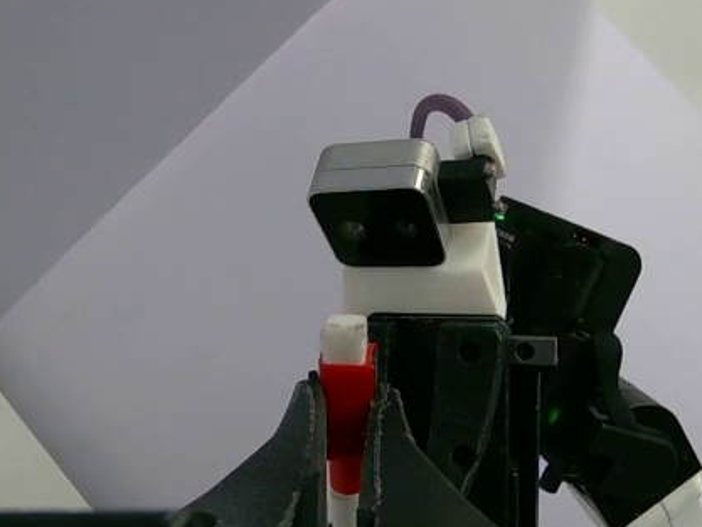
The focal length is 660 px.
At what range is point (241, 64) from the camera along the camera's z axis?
2.864 ft

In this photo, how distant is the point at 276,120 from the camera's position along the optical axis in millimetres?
882

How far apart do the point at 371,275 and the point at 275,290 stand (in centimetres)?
61.0

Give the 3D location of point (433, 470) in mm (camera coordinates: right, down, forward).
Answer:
(12, 30, 93)

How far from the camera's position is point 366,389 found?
137 millimetres

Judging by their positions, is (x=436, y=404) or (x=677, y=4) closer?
(x=436, y=404)

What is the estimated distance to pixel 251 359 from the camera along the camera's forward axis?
2.739 feet

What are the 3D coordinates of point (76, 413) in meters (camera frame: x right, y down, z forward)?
(-0.357, 0.196, 0.860)

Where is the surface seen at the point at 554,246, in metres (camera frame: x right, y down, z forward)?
(0.089, -0.007, 0.284)

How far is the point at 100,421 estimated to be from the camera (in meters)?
0.853

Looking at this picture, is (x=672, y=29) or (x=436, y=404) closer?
(x=436, y=404)

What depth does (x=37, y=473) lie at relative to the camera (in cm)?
75.1

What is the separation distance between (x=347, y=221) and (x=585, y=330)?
141mm

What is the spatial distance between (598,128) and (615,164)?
4.9cm

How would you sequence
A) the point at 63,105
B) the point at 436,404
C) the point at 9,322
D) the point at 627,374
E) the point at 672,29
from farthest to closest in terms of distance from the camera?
the point at 9,322 → the point at 672,29 → the point at 627,374 → the point at 63,105 → the point at 436,404

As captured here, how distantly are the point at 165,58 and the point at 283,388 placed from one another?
0.407m

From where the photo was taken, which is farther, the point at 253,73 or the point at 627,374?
the point at 253,73

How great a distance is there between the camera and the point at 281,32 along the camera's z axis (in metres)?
0.883

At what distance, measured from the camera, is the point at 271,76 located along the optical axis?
0.894 m

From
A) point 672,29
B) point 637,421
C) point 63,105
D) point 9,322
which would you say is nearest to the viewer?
point 637,421

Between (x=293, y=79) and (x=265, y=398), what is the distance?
41.4 cm

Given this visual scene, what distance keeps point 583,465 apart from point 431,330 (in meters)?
0.137

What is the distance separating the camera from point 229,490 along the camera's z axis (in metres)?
0.085
